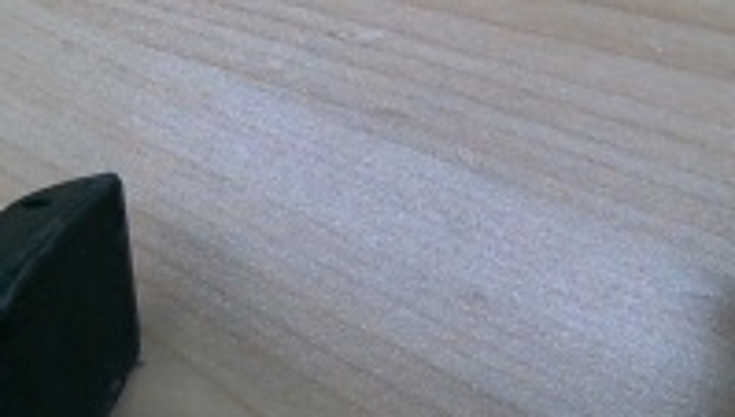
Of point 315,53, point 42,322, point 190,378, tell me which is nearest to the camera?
point 42,322

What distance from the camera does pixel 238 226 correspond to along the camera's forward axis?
0.109 meters

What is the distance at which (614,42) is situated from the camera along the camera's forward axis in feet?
0.394

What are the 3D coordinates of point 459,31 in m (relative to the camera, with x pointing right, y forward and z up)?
(0.014, 0.122, 0.027)

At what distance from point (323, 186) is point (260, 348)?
0.079 feet

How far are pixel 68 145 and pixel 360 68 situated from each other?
0.142 ft

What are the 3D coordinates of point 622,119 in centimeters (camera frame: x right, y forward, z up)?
(3.7, 11.4, 1.3)

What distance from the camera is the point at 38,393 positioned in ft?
0.237

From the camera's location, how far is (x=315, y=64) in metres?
0.120

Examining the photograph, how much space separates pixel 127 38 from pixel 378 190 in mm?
46

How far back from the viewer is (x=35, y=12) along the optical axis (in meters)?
0.126

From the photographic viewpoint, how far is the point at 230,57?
0.121m

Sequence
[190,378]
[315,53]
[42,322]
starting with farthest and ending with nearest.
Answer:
1. [315,53]
2. [190,378]
3. [42,322]

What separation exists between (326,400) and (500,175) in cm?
3.9

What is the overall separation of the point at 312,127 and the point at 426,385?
1.58 inches

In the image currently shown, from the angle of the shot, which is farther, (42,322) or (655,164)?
(655,164)

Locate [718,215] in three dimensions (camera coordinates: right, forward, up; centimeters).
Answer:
(4.8, 10.7, -0.1)

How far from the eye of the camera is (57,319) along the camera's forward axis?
75 mm

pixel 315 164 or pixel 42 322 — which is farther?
pixel 315 164

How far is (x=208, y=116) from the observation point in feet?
0.382

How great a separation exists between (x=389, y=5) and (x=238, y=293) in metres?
0.051

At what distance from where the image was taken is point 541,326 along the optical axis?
0.102 m

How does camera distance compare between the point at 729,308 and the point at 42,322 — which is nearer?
the point at 42,322
